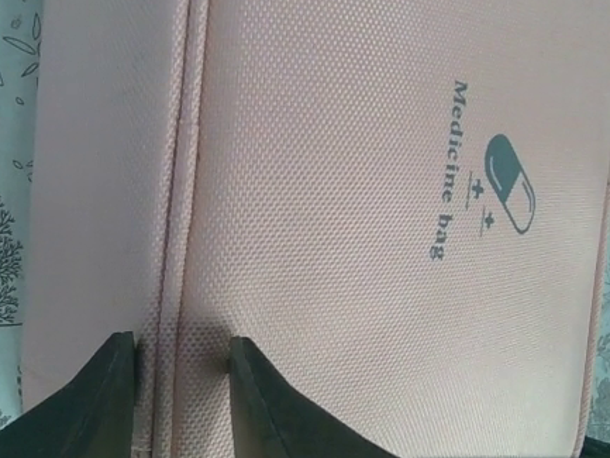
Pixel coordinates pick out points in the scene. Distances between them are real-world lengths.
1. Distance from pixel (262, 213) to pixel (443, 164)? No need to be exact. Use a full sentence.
Pixel (443, 164) and pixel (262, 213) sit about 7 centimetres from each other.
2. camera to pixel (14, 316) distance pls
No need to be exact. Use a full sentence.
Seen from the camera, pixel (14, 316) lies at a depth of 20 centimetres.
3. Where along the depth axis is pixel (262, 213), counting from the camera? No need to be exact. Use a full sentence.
The camera sees pixel (262, 213) at a depth of 14 centimetres.
